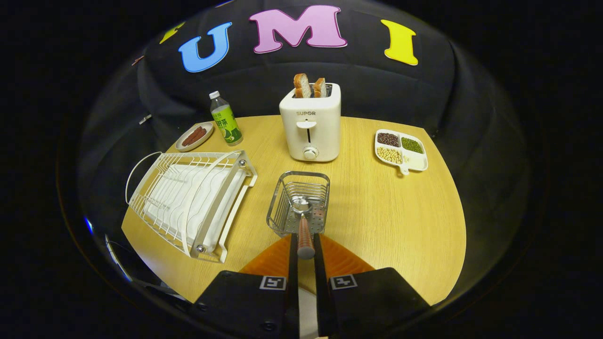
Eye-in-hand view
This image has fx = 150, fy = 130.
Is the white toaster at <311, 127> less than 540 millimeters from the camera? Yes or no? yes
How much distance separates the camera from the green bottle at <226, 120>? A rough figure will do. 369 millimeters
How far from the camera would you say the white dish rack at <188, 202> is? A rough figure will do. 160 millimeters
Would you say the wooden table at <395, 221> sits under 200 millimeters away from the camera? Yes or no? no
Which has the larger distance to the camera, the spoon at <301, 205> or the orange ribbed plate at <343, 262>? the spoon
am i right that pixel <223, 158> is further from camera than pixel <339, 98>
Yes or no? no
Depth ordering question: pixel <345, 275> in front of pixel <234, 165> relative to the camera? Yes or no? yes
